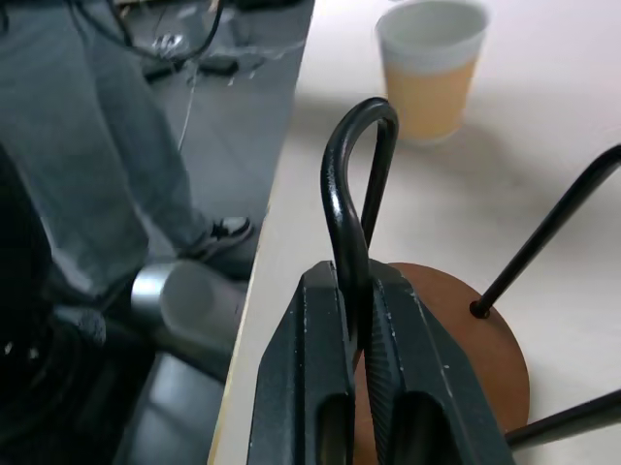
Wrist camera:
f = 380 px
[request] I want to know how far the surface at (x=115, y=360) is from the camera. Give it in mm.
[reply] ~345 millimetres
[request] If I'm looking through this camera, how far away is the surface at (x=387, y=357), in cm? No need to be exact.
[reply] ~6 centimetres
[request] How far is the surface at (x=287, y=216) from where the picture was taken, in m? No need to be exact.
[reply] ~0.28 metres
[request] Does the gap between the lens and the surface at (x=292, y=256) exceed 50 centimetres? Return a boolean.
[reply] False
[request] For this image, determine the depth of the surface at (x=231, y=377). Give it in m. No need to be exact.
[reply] ~0.22 metres
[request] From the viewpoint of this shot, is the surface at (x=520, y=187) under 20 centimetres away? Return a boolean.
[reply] False
